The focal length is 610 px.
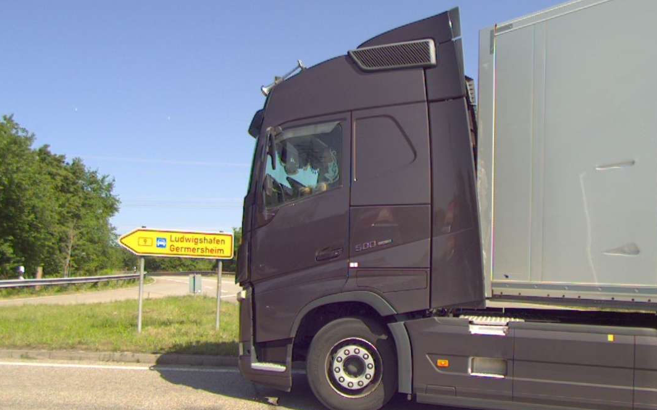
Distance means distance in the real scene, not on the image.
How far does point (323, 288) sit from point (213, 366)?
2.92m

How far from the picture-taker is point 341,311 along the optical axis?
6916 mm

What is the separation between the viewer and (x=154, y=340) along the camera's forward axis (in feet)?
31.7

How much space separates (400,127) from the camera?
20.6 feet

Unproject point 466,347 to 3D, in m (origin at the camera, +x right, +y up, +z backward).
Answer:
(1.34, -1.33, -5.84)

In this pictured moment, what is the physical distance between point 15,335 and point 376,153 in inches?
277

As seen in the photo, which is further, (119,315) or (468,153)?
(119,315)

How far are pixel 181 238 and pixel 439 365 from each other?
7478 mm

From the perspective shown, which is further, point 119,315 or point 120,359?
point 119,315

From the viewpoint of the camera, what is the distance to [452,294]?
5933 millimetres

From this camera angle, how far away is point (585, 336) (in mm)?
5579

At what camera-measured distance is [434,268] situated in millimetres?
5946

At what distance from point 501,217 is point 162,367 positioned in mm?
4935

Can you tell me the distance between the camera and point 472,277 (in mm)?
5923

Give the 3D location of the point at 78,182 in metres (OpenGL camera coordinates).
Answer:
(-32.52, 2.85, -78.84)

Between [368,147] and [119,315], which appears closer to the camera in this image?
[368,147]

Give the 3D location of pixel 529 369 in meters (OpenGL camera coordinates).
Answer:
(1.92, -1.51, -5.74)

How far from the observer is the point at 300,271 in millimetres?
6425

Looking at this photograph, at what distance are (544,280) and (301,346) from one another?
264 centimetres

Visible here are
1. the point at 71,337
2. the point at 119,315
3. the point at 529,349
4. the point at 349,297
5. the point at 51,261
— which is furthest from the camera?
the point at 51,261

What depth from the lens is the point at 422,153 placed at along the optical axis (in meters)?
6.17

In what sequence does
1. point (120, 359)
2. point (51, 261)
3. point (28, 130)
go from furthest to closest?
point (51, 261), point (28, 130), point (120, 359)

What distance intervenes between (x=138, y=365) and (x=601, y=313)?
6133mm
